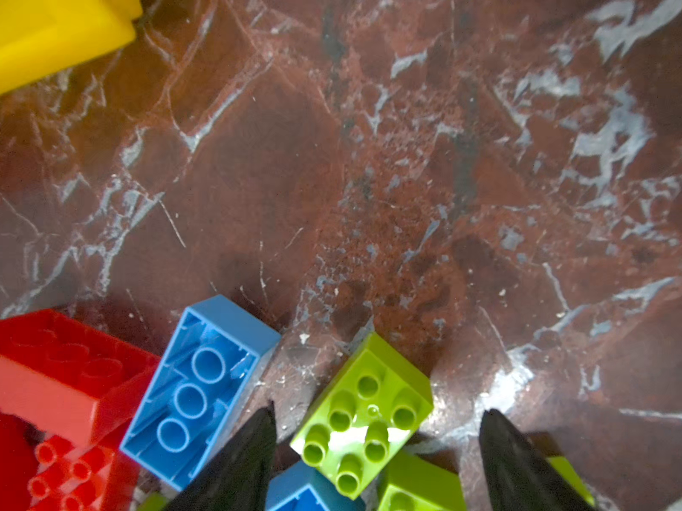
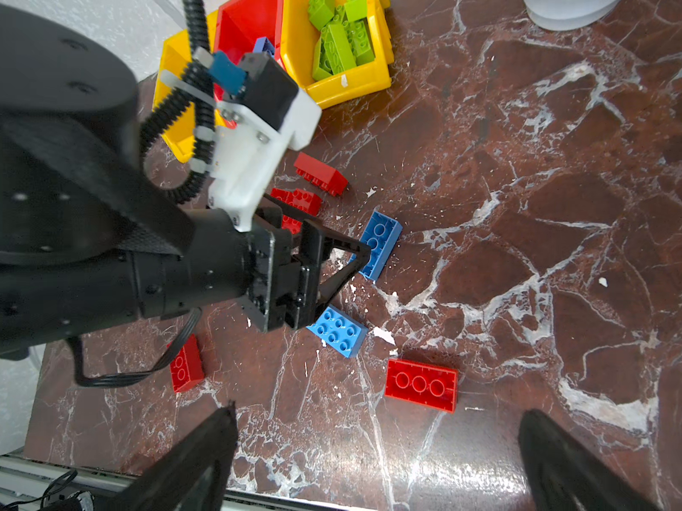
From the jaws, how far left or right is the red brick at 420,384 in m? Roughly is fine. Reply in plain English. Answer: 0.04 m right to line up with the red brick at 420,384.
